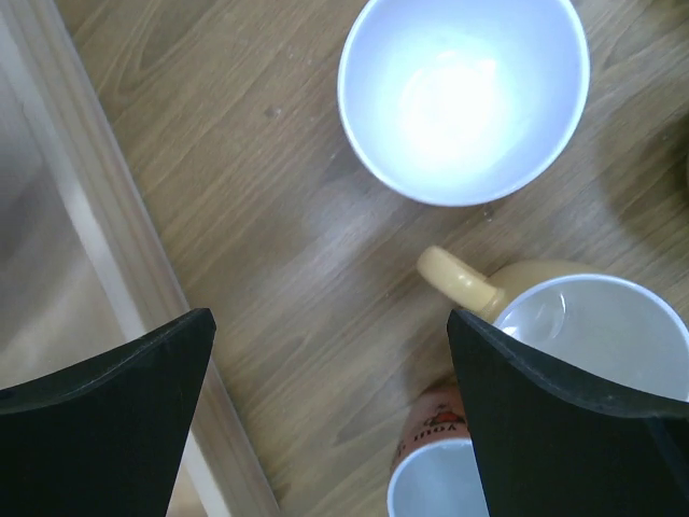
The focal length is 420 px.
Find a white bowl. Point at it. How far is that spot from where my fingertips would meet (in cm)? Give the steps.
Where the fingertips would meet: pixel (329, 317), depth ≈ 14.9 cm
White bowl: pixel (463, 94), depth ≈ 24.2 cm
Ahead = object depth − fingertip depth = 24.2 − 14.9 = 9.3 cm
Right of the fingertips ≈ 7.3 cm
Down from the fingertips ≈ -11.6 cm
Total distance = √(ahead² + right² + down²) = √(9.3² + 7.3² + (-11.6)²) = 16.6 cm
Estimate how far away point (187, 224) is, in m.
0.298
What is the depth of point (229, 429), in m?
0.296
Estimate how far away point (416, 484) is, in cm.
23.6
